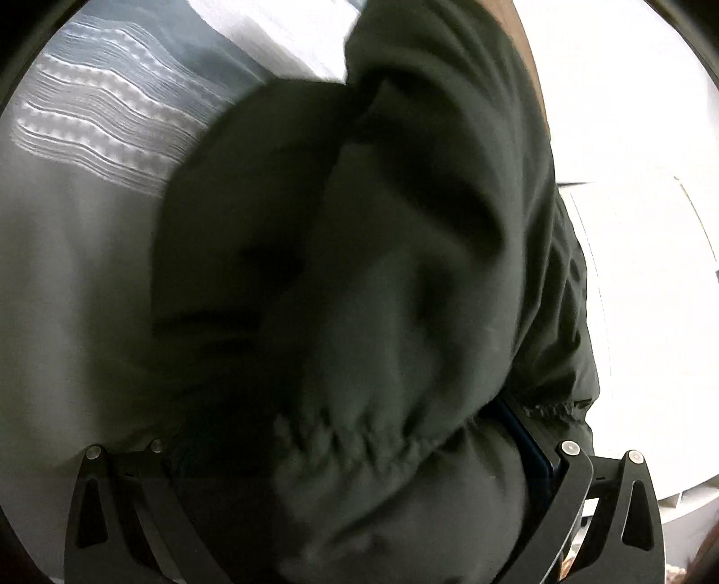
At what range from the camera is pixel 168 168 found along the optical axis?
6.2 cm

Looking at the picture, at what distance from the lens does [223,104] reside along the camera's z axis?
7.6cm

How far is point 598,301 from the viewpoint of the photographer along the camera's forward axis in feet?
3.751

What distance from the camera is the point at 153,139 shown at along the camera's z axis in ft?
0.176

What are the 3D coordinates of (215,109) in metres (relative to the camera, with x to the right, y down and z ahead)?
(-0.056, -0.074, 0.073)

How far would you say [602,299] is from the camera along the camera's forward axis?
1130 mm

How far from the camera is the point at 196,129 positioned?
0.069 metres

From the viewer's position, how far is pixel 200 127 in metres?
0.070

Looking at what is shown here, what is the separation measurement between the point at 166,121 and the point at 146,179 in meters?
0.023

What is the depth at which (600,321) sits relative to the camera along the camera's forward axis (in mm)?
1113

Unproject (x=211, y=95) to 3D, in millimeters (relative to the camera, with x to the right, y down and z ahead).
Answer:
(-58, -80, 71)

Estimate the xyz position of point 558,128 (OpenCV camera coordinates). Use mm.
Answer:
(1090, -991, 1024)

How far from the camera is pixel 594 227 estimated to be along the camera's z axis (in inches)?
48.97
